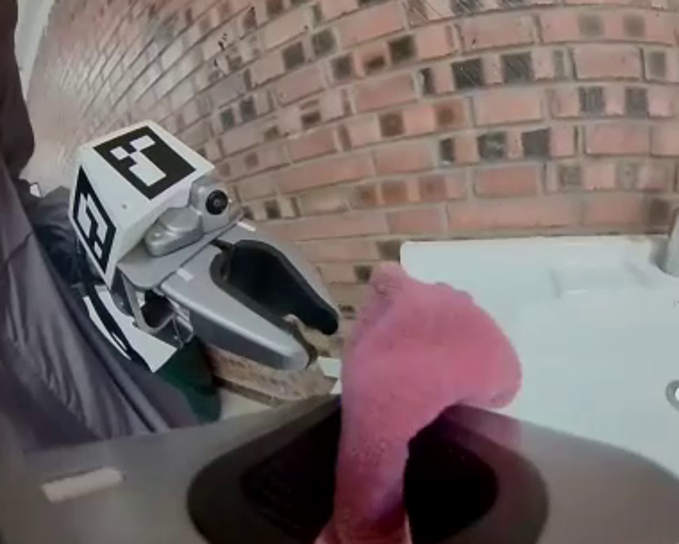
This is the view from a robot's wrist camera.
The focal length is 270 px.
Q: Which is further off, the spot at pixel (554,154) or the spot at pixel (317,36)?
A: The spot at pixel (317,36)
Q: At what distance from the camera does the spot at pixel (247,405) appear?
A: 1376 mm
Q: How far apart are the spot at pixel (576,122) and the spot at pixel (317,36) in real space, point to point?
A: 476 mm
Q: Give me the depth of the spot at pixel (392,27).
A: 349 mm
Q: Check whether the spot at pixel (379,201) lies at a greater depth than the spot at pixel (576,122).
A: Yes
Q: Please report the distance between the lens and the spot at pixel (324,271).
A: 687 mm
